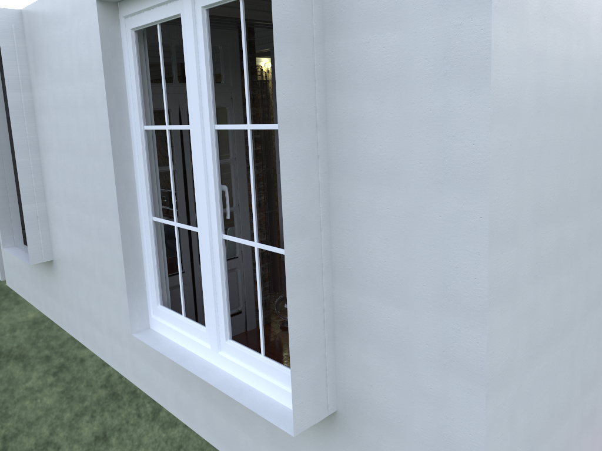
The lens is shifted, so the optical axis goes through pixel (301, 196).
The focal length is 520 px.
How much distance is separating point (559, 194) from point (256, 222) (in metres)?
1.28

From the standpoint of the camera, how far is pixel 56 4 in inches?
158

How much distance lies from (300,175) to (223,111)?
259cm

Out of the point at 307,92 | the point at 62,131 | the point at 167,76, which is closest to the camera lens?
the point at 307,92

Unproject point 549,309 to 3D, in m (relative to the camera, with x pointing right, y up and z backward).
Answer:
(1.00, -0.45, -2.09)

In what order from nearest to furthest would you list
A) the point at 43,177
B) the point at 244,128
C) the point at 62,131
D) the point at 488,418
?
1. the point at 488,418
2. the point at 244,128
3. the point at 62,131
4. the point at 43,177

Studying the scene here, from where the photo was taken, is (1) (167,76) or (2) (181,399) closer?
(2) (181,399)

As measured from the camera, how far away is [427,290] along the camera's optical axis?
1877mm

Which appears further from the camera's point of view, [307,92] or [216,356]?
[216,356]

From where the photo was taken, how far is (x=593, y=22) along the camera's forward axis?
213 cm

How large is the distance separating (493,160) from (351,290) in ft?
2.68

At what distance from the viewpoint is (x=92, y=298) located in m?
4.39

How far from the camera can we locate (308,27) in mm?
1999

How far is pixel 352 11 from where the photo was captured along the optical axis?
76.2 inches

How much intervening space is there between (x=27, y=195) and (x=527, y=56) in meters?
4.52

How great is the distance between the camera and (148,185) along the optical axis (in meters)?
3.12

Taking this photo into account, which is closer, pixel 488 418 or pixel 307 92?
pixel 488 418

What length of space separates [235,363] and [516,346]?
138cm

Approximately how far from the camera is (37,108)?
15.4 ft

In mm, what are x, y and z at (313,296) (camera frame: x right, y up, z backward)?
(52, -414, -2155)

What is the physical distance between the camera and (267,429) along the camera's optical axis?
9.06ft

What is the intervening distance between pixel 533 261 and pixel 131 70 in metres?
2.36

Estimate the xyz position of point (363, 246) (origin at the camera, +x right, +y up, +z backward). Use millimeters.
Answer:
(247, -201, -2072)
